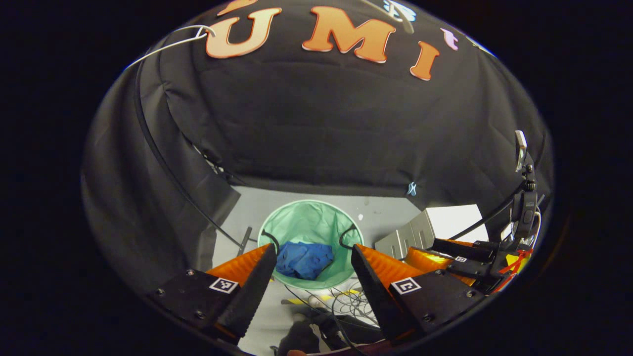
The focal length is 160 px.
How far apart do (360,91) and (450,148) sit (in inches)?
36.24

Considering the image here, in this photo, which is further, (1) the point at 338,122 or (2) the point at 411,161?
(2) the point at 411,161

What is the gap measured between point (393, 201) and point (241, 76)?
146.9cm

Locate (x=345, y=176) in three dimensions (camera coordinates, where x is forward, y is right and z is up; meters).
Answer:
(1.094, 0.202, 0.034)

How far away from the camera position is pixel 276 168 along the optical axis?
994 mm

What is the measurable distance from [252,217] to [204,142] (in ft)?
2.13

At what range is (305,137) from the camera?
81.6cm

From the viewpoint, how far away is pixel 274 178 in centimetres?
107.8

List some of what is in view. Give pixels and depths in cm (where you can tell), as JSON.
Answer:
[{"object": "white wire hanger", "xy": [173, 41]}, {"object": "round green hamper", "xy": [312, 221], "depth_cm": 72.5}, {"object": "blue garment", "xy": [302, 259], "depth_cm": 68.6}, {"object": "grey cabinet", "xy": [420, 232], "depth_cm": 54.8}]

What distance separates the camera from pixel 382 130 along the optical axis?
791mm

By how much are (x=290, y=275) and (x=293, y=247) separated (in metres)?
0.17

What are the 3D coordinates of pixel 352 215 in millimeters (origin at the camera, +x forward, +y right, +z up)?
(1117, 260, -295)

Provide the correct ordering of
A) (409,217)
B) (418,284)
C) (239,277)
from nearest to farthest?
1. (418,284)
2. (239,277)
3. (409,217)

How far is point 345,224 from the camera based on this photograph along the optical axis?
2.000 feet

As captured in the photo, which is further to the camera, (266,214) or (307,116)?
(266,214)

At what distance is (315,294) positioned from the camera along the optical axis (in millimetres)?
659

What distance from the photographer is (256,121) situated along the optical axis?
70.4cm

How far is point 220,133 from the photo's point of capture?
2.394 feet
